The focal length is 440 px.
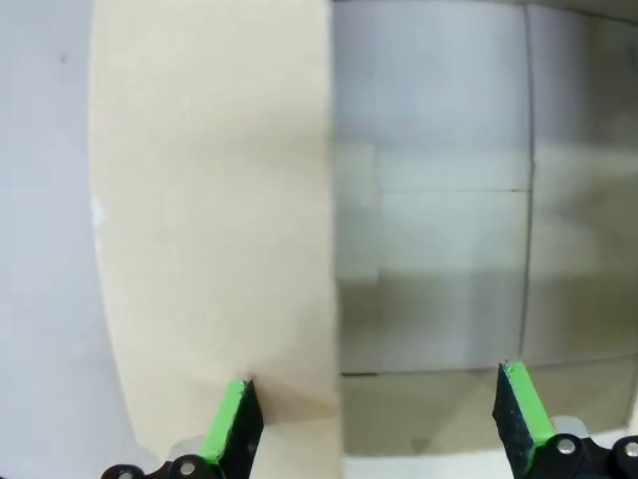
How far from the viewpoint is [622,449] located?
0.078 meters

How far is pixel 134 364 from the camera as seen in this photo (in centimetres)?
18.8

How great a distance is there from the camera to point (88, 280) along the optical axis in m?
0.306

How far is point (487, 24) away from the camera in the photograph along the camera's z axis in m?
0.242

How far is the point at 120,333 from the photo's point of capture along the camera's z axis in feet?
0.618

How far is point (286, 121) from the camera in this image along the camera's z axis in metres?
0.135

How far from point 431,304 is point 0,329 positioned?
14.85 inches

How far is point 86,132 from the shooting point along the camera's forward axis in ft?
0.942

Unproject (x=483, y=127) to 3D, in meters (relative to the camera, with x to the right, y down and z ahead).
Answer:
(0.102, -0.071, 0.255)

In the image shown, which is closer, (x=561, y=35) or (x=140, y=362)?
(x=140, y=362)

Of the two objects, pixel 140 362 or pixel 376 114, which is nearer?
pixel 140 362

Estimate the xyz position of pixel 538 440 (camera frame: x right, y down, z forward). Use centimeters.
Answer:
(5.3, 4.9, 8.9)

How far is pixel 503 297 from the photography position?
270mm

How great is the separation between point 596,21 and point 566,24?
0.026 metres

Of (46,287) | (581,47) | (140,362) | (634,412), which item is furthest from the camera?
(46,287)

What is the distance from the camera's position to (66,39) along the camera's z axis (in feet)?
0.909

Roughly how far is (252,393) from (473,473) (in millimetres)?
127

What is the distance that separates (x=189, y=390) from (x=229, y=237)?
73mm

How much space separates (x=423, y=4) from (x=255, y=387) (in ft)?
0.789

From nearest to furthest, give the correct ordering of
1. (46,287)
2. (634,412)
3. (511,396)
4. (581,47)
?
(511,396) → (634,412) → (581,47) → (46,287)

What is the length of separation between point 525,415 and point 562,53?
0.243 metres

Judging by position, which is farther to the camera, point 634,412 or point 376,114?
point 376,114

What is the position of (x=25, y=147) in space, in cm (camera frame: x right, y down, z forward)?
(-23.8, -7.5, 29.5)
